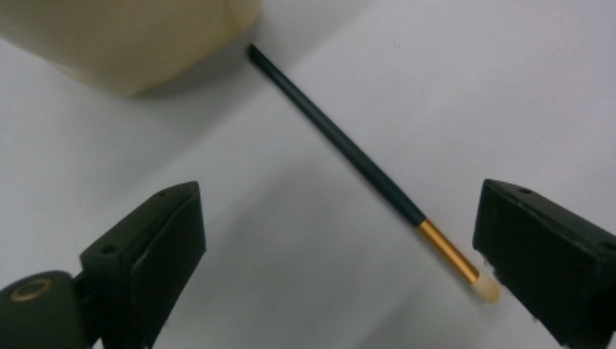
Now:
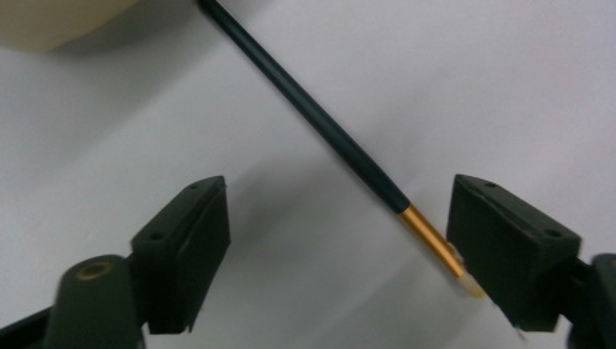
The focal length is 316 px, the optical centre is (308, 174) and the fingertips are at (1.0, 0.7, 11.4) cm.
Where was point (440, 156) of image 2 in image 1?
[459, 172]
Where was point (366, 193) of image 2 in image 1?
[383, 206]
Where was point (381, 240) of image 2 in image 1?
[395, 254]
